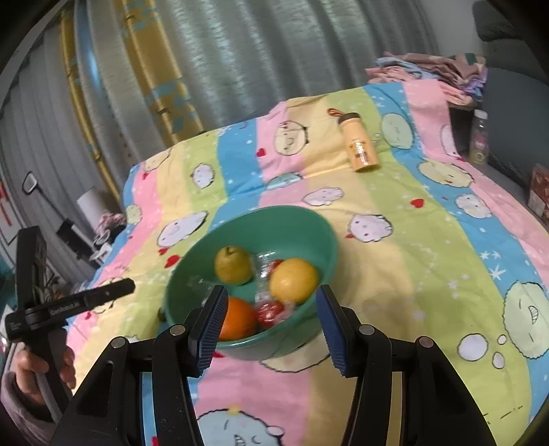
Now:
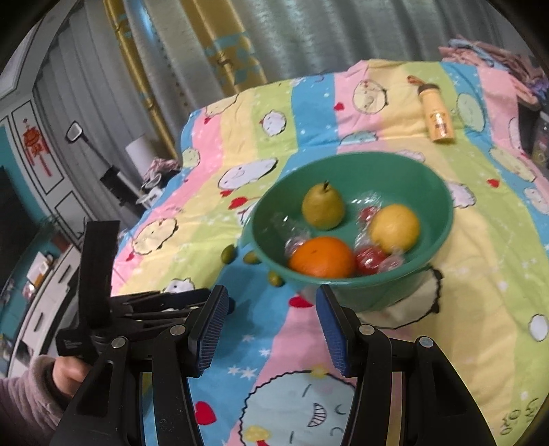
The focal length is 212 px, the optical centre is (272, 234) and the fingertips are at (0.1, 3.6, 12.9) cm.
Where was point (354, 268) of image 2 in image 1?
[254, 323]
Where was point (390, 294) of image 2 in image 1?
[288, 342]
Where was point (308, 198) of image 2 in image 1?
[217, 261]
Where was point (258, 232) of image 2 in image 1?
[173, 298]
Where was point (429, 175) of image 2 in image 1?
[323, 225]
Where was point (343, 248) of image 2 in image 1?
[243, 307]
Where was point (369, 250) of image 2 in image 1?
[266, 305]
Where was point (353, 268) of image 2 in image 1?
[254, 323]
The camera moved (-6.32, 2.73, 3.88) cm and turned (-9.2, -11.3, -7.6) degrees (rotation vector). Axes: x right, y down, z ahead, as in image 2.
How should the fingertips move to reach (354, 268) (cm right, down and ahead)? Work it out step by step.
In image 1: (254, 323)
Lens distortion: too large to triangulate
Depth by eye: about 18.2 cm
Right of the camera: about 7.5 cm
Down from the camera: about 3.1 cm
From the fingertips = (right, down, depth) - fingertips = (7.5, 3.1, 18.2) - (0.1, 3.6, 12.9) = (7.4, -0.5, 5.3) cm
Between the fingers? no
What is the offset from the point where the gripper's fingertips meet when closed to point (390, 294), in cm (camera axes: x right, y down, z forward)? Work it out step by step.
In image 1: (288, 342)
Lens distortion: too large to triangulate
Depth by eye: about 14.5 cm
Right of the camera: about 9.3 cm
Down from the camera: about 4.7 cm
From the fingertips = (right, down, depth) - fingertips = (9.3, 4.7, 14.5) - (0.1, 3.6, 12.9) = (9.2, 1.1, 1.6) cm
Between the fingers? no
